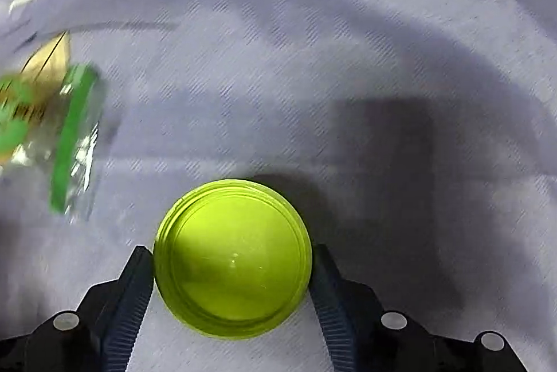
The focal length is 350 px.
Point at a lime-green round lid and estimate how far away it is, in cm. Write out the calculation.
Pixel: (231, 251)
Opposite edges: (232, 179), (232, 338)
Size in the image = 338 - 179 = 159 px
Real size: about 5.6 cm
Distance from the camera = focal length * real size / size in the image = 350 * 5.6 / 159 = 12.3 cm
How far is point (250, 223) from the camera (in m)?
0.12
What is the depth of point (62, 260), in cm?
16.2
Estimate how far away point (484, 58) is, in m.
0.14
